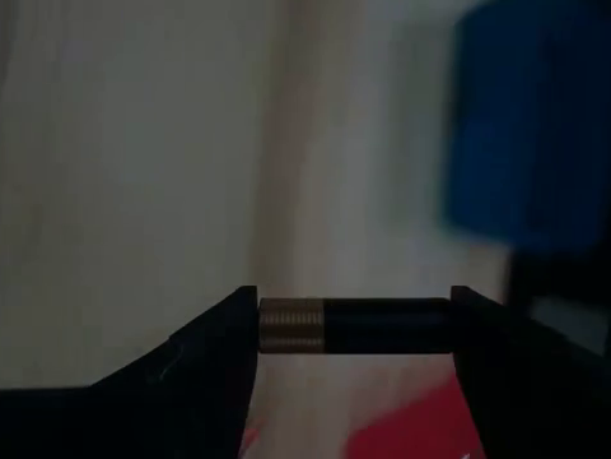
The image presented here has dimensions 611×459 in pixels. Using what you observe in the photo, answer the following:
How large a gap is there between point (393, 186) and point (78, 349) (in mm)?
203

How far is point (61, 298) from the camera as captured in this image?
0.168 meters

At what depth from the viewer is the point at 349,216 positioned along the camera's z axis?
0.836ft

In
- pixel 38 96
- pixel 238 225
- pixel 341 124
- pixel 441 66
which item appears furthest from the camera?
pixel 441 66

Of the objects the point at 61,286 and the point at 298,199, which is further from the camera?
the point at 298,199

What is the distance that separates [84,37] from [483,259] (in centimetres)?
32.3

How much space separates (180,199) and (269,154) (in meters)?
0.053

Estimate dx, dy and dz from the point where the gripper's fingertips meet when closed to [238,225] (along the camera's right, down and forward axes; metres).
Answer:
(-0.046, -0.021, 0.102)

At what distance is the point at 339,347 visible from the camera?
0.092 meters

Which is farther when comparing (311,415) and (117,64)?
(311,415)

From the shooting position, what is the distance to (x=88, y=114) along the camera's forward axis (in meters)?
0.166

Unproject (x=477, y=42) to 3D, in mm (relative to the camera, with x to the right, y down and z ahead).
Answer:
(123, -133, 290)

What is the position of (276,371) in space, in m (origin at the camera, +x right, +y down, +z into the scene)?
(-0.016, 0.082, 0.236)

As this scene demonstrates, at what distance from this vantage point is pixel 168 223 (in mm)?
190

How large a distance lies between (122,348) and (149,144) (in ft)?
0.301

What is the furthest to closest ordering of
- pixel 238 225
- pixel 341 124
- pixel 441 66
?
pixel 441 66 → pixel 341 124 → pixel 238 225

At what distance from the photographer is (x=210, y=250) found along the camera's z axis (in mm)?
204

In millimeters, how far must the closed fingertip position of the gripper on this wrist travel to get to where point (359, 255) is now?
157

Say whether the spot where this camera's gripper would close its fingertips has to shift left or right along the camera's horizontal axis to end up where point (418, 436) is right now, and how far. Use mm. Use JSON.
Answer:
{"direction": "right", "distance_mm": 63}

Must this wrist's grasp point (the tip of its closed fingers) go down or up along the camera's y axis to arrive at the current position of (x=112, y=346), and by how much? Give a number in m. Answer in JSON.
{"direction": "down", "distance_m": 0.032}

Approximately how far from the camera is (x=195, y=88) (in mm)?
190

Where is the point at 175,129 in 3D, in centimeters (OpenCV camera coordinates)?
(-5.9, -4.5, 18.7)

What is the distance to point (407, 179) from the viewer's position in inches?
11.17

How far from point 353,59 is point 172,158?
4.90 inches

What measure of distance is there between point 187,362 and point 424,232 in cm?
26.1

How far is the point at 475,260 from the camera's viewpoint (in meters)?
0.346

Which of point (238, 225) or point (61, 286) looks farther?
point (238, 225)
